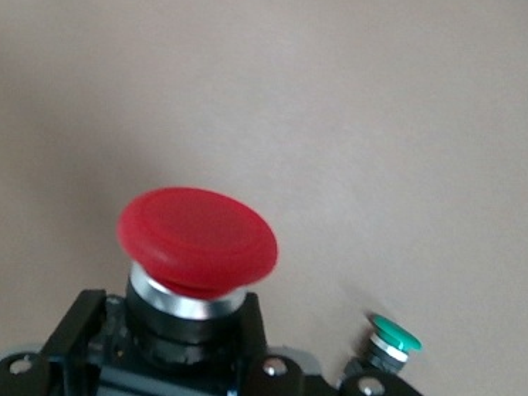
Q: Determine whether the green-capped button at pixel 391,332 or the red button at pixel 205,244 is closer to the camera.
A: The red button
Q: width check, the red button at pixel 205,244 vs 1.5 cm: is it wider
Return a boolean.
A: True
